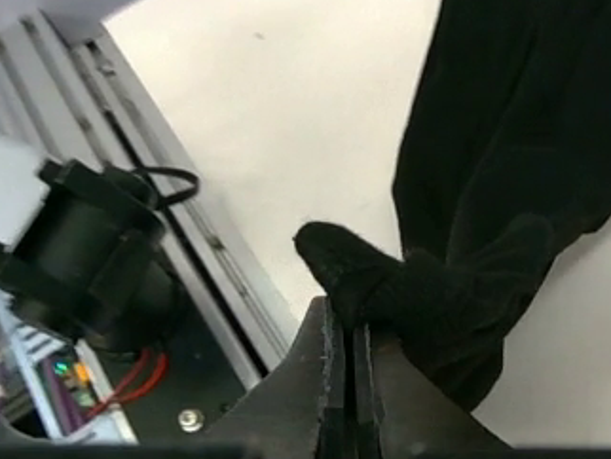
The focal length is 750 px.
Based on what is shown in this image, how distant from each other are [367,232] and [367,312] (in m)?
0.359

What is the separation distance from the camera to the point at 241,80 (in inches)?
22.56

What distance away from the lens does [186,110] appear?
572mm

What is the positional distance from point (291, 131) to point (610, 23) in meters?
0.228

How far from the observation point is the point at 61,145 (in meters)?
0.585

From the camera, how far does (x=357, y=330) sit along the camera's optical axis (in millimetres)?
125

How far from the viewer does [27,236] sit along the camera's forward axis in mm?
361

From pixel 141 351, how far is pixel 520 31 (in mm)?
334

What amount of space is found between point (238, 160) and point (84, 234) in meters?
0.189

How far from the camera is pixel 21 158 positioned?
362mm

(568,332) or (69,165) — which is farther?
(568,332)

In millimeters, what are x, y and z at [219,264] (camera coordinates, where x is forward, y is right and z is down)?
(511, -58, 24)

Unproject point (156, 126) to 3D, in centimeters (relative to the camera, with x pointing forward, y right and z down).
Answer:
(57.8, -11.3, -7.9)

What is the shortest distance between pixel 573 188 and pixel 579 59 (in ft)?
0.300

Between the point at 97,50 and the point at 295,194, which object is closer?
the point at 295,194

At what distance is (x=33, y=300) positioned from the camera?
366mm

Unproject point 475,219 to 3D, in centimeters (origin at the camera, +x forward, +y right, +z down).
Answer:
(44.0, 10.2, -0.6)

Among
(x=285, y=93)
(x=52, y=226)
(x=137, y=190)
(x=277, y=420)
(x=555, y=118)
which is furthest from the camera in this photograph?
(x=285, y=93)

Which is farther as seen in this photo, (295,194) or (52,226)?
(295,194)

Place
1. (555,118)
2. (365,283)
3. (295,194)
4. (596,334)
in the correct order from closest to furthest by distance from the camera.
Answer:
(365,283) < (596,334) < (555,118) < (295,194)

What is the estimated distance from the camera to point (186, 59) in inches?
23.42

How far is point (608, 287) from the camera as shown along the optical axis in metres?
0.440

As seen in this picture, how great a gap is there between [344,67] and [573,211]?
0.215m
